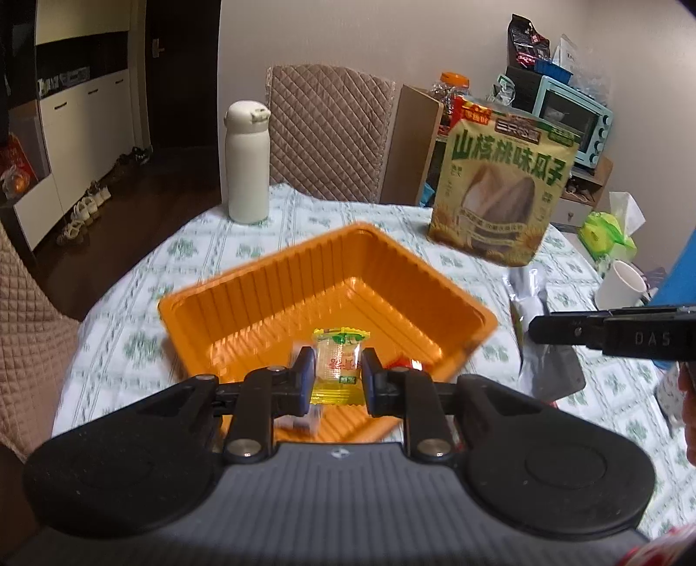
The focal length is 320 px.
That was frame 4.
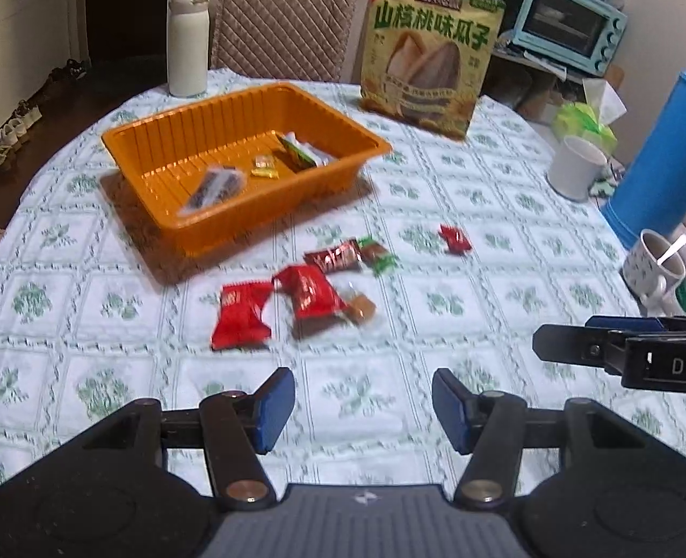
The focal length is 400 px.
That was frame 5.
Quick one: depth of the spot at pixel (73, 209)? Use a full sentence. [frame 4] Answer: In camera coordinates, the spot at pixel (73, 209) has a depth of 157.3 cm.
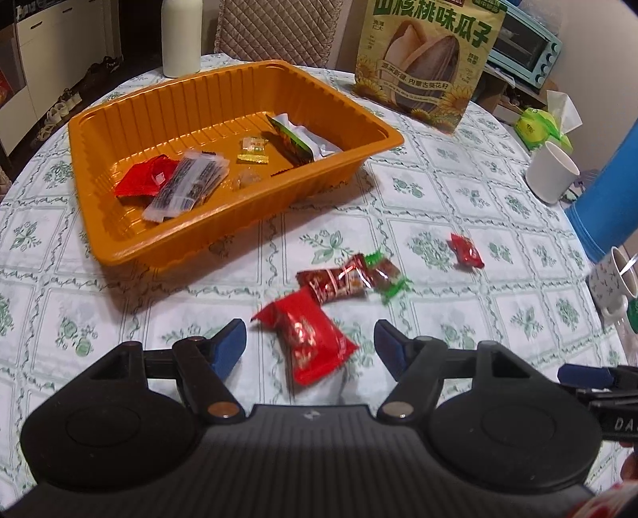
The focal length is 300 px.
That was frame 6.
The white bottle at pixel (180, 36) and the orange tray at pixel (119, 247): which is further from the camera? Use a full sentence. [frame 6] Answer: Between the white bottle at pixel (180, 36) and the orange tray at pixel (119, 247), the one lying at greater depth is the white bottle.
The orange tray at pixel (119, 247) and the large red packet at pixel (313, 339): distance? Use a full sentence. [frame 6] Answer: The estimated distance from the large red packet at pixel (313, 339) to the orange tray at pixel (119, 247) is 12.1 cm.
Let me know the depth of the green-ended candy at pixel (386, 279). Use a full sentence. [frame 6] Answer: The estimated depth of the green-ended candy at pixel (386, 279) from the camera is 22.3 cm.
